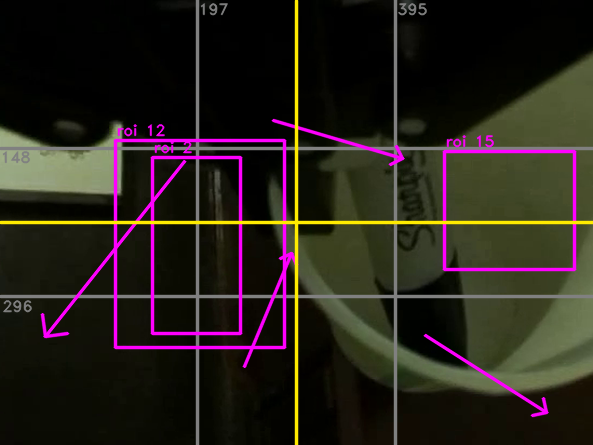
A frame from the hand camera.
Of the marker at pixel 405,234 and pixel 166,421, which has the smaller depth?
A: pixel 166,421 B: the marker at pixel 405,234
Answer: B
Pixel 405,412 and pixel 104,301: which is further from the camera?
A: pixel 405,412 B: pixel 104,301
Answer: B
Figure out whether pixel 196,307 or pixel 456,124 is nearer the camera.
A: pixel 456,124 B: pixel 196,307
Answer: A
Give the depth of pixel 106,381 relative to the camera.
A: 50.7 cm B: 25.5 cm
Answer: A
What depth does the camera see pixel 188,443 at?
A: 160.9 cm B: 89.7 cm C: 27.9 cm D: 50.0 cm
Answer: D
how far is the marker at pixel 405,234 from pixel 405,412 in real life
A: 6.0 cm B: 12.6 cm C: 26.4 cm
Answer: B
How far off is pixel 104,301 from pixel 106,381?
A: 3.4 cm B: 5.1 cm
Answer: B
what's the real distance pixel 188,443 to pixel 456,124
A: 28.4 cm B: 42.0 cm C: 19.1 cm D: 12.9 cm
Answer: B
